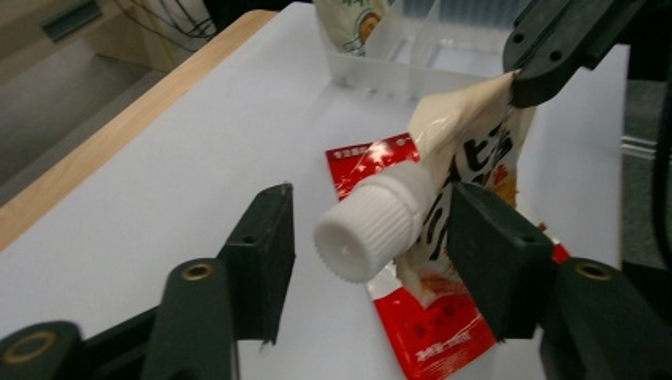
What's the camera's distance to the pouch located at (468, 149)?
0.113 meters.

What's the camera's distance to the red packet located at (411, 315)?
0.235 meters.

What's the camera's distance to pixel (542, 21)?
0.106 meters.

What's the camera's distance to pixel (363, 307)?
0.259 meters.

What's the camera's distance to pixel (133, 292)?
0.286 meters.

